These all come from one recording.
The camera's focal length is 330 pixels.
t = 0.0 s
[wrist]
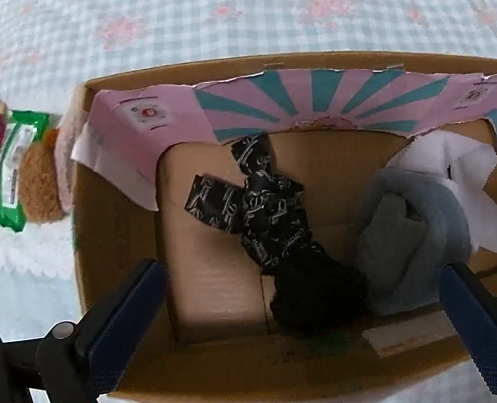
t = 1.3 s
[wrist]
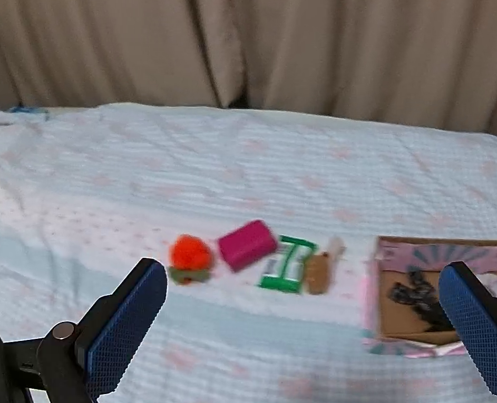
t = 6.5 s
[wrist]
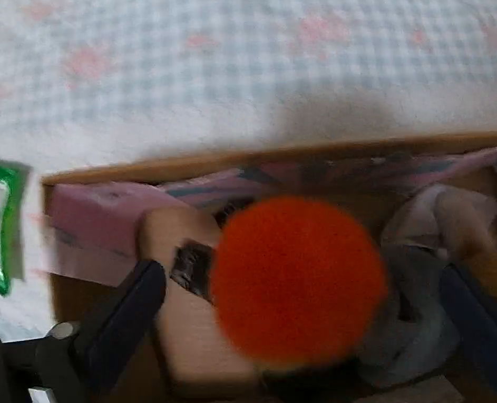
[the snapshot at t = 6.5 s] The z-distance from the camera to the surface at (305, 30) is 22.6cm.
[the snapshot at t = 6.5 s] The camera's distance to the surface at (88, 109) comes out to 23.8cm.
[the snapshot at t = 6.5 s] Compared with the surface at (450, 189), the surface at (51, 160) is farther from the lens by 4.5cm.
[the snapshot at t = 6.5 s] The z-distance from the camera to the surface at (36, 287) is 23.1cm.
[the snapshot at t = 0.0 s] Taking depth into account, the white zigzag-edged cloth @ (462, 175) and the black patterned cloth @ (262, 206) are 15.2cm apart.
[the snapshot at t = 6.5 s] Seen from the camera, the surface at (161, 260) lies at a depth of 21.9cm.
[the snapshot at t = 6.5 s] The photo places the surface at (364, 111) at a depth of 22.3cm.
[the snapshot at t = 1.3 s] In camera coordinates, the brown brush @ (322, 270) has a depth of 54.3cm.
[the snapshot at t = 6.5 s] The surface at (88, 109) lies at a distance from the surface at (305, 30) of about 18.7cm.
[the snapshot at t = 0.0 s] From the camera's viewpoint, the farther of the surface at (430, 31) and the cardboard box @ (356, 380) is the surface at (430, 31).
